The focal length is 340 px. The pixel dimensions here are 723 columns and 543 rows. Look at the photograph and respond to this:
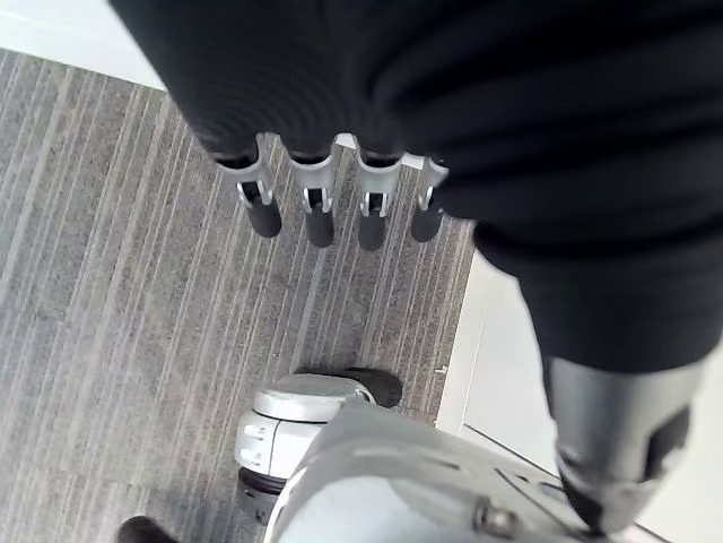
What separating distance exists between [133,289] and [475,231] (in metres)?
0.618

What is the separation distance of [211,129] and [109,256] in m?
0.585

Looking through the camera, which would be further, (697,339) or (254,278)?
(254,278)

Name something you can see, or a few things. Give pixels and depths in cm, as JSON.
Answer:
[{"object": "striped floor", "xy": [103, 284], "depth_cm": 54.2}]

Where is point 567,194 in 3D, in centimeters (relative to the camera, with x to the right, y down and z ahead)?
(3.6, -1.6, 6.4)

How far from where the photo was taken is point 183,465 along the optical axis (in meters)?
0.562

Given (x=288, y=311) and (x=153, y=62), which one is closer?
(x=153, y=62)

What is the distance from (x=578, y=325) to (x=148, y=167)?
0.654 meters

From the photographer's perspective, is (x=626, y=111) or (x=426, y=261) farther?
(x=426, y=261)

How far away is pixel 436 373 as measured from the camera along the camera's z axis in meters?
0.613

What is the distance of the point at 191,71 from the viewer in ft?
0.235

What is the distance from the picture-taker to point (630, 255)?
61 millimetres

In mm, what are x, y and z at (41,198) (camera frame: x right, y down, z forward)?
(-519, -128, 528)

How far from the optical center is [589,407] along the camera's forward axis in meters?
0.093

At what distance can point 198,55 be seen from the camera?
6.7 cm

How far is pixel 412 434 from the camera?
0.177 m

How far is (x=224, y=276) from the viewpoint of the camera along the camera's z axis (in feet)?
1.859

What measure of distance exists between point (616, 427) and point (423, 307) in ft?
1.704
